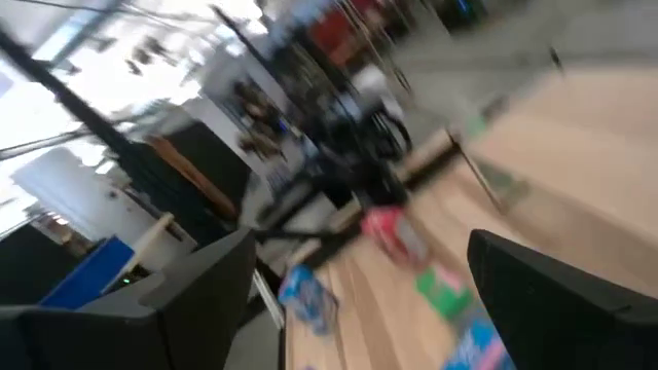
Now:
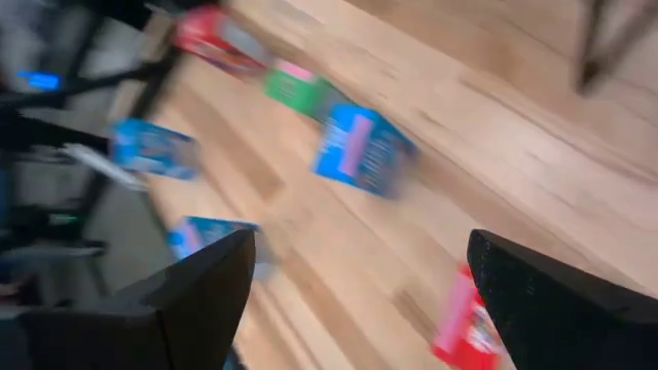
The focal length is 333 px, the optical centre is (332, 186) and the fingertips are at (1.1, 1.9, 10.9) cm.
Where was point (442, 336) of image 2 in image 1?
out of view
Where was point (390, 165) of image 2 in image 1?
out of view
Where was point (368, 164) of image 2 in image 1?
out of view
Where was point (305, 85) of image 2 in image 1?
[453, 294]
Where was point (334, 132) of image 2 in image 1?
[469, 341]
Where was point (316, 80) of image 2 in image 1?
[463, 292]
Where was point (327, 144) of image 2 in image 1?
[460, 354]
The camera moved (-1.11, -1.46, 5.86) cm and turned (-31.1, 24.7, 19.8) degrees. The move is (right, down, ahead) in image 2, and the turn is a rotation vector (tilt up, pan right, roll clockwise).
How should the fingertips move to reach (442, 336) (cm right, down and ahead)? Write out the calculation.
Same point in image 1: out of view, so can't triangulate
Depth by eye ~ 23.5 cm
Right of the camera = (x - centre x) * depth / focal length = (442 - 332) * 23.5 / 333 = 7.8 cm
Down from the camera = (y - centre y) * depth / focal length = (336 - 186) * 23.5 / 333 = 10.6 cm
From the fingertips = (right, down, depth) - fingertips = (7.8, 10.6, 23.5) - (1.1, 1.9, 10.9) = (6.7, 8.7, 12.6) cm
Would closing now pinch that exact spot? no
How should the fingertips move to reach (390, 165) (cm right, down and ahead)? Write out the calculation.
Same point in image 1: out of view, so can't triangulate
Depth by eye ~ 35.7 cm
Right of the camera = (x - centre x) * depth / focal length = (390 - 332) * 35.7 / 333 = 6.2 cm
Down from the camera = (y - centre y) * depth / focal length = (165 - 186) * 35.7 / 333 = -2.3 cm
From the fingertips = (right, down, depth) - fingertips = (6.2, -2.3, 35.7) - (1.1, 1.9, 10.9) = (5.1, -4.2, 24.8) cm
Would closing now pinch that exact spot? no
